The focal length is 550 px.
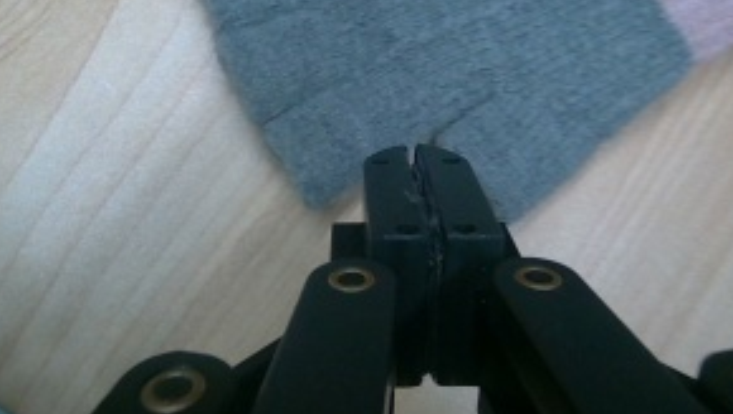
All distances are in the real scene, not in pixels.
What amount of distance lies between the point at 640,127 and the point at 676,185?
0.018 m

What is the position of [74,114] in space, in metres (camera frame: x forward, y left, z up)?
(0.136, 0.072, 0.023)

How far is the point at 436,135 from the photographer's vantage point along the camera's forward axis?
136 mm

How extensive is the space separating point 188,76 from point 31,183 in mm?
45

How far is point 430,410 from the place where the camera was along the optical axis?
0.130 meters

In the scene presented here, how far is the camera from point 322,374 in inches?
2.30

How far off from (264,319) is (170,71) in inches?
2.63

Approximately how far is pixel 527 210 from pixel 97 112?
110mm

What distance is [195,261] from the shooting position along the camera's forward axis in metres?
0.132

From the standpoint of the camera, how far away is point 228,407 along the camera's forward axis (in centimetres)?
5.9

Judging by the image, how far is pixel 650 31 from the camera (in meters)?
0.139

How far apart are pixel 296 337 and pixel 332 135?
0.078 m

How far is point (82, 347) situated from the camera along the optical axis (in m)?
0.127

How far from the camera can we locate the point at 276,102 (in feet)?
0.442

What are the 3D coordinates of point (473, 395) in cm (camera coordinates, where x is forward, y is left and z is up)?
(13.2, -2.6, -4.5)

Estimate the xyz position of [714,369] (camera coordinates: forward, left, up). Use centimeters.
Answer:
(6.0, -3.8, -1.8)

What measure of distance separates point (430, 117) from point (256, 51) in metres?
0.047

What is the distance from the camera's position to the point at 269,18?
0.458 ft
